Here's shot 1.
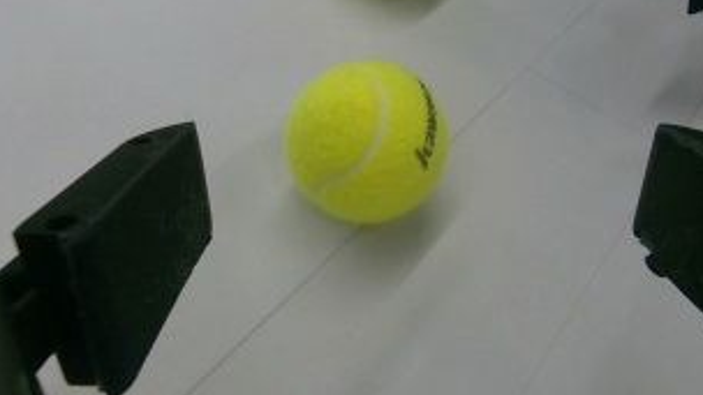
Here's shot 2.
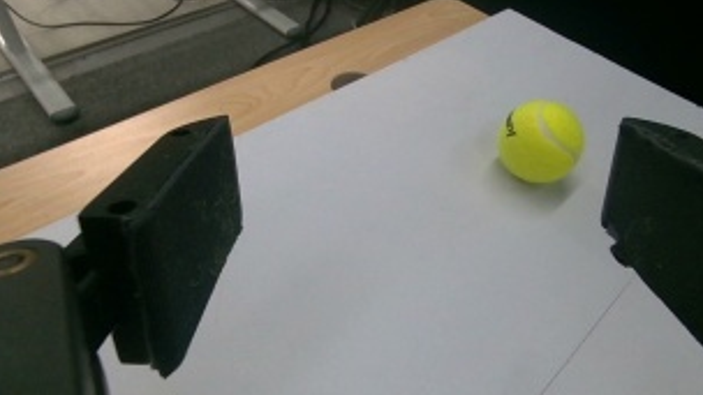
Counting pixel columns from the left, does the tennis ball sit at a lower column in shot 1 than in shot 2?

yes

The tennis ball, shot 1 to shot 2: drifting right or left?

right

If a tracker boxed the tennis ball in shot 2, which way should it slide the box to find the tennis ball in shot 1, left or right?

left

